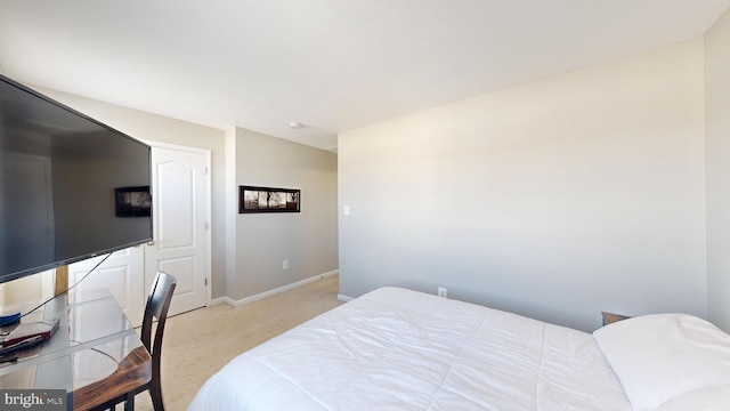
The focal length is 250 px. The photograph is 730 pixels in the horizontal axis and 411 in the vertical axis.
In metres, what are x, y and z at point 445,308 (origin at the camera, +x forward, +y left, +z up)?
(1.71, -0.54, -0.70)

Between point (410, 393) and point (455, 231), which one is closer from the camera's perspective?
point (410, 393)

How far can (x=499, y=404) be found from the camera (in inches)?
35.2

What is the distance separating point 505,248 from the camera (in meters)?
2.27

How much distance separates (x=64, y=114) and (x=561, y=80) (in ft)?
10.2

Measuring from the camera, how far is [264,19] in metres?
1.46

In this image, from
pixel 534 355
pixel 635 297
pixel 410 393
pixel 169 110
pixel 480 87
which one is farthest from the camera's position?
pixel 169 110

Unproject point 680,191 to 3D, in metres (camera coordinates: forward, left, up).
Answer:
(1.65, -2.05, 0.09)

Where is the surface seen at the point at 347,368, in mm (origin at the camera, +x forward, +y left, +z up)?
(1082, 75, -694)

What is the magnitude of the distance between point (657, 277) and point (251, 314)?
370 cm

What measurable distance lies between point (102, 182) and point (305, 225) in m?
2.93

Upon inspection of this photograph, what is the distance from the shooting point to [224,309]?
10.5ft

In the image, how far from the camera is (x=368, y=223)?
3.27 m

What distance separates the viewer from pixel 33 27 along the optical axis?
1482 mm

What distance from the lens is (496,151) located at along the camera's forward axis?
7.61ft

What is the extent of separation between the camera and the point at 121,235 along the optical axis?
161 centimetres

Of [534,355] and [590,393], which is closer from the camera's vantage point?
[590,393]

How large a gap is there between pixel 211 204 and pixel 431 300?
3002mm

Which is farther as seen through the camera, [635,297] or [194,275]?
[194,275]

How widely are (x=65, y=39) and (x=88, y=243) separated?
1.34 metres

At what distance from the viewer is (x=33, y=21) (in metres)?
1.43

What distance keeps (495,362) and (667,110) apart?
6.65ft

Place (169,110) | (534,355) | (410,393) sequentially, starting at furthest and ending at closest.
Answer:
1. (169,110)
2. (534,355)
3. (410,393)
